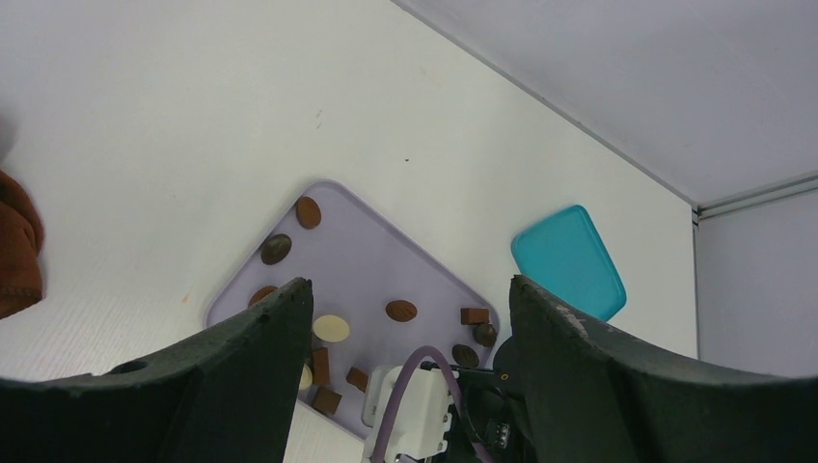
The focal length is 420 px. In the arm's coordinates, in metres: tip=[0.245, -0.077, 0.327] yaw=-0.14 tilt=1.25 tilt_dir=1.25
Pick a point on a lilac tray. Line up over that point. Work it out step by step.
Lilac tray: pixel (368, 269)
Where the gripper would land: (259, 341)
Gap right in the picture ≈ 0.111 m
Gap up in the picture ≈ 0.085 m
Picture right, in the arm's axes = (cos(yaw), sin(yaw)) = (cos(-0.14), sin(-0.14)) = (0.990, -0.140)
Picture up, in the arm's axes = (-sin(yaw), cos(yaw)) = (0.140, 0.990)
Move = gap right * picture right + gap up * picture up = 0.111 * (0.990, -0.140) + 0.085 * (0.140, 0.990) = (0.122, 0.069) m
New position = tip + move = (0.245, -0.077) + (0.122, 0.069) = (0.367, -0.008) m
Length of the move = sqrt(0.122^2 + 0.069^2) = 0.140 m
Lined up before moving (within 0.02 m)? 0.140 >= 0.02, so no
